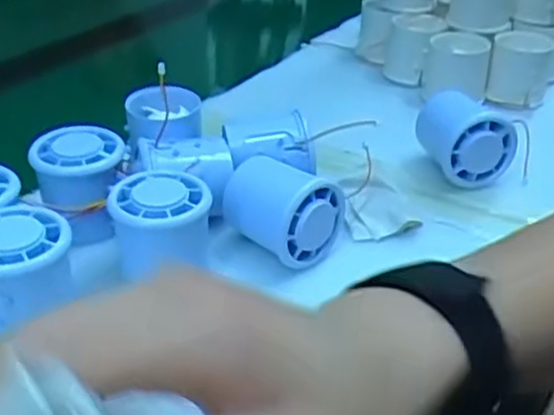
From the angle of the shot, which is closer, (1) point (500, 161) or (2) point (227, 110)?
(1) point (500, 161)

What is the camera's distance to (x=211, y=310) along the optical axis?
0.507 ft

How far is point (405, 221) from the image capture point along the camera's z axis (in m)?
0.46

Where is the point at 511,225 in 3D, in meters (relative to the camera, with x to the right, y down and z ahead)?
(0.161, 0.013, 0.492)

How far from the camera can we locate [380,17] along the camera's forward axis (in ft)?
2.24

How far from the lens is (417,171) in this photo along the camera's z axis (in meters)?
0.53

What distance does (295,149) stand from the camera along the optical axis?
18.45 inches

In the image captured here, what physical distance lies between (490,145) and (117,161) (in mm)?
255

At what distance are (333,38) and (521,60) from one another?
7.87 inches

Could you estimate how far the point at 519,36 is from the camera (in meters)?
0.65

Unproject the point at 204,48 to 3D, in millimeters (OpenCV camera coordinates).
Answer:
(-158, -349, 1574)

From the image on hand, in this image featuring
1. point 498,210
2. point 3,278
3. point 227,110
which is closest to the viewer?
point 3,278

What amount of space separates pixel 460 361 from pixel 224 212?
0.27 m

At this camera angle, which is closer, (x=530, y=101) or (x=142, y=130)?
(x=142, y=130)

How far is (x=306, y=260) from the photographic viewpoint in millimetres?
430

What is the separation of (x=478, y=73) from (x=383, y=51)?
95 millimetres

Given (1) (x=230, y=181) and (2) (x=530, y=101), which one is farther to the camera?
(2) (x=530, y=101)

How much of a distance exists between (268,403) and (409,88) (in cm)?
54.2

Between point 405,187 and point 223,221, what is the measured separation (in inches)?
5.54

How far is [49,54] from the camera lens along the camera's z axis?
1.11 m

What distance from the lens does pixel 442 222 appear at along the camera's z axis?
47.7 centimetres

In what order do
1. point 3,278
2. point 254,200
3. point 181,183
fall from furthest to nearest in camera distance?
point 254,200 → point 181,183 → point 3,278

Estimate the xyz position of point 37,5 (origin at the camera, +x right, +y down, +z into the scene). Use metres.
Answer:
(-0.530, -0.446, 1.594)
